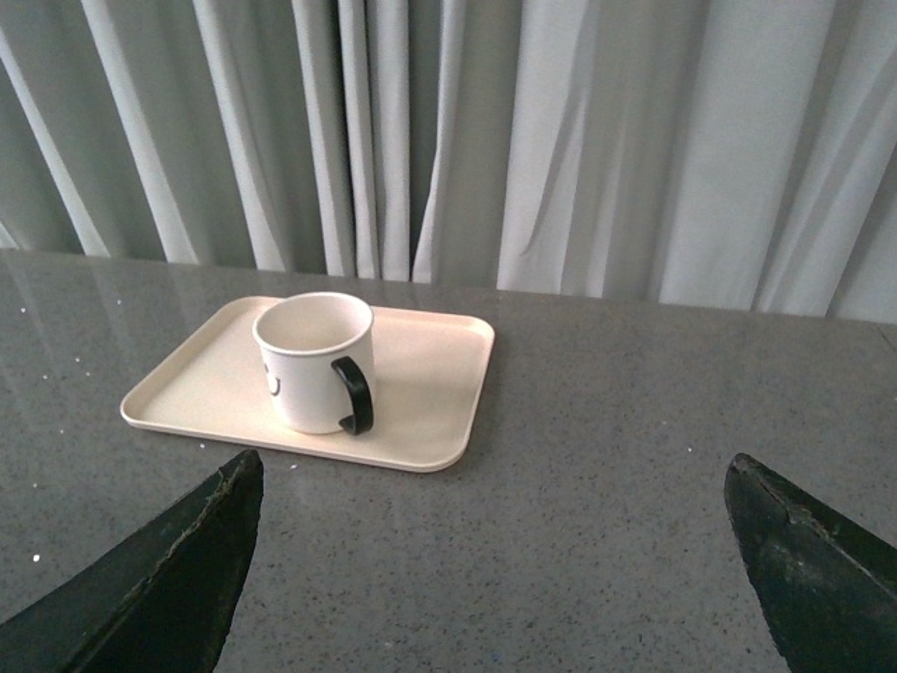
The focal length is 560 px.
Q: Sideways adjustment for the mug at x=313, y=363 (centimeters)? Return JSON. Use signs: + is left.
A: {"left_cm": 10.7}
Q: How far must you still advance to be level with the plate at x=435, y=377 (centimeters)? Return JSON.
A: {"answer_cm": 36.7}
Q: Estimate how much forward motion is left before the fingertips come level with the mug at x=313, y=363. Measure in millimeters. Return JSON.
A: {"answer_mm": 268}
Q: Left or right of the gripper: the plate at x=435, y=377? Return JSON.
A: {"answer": "left"}
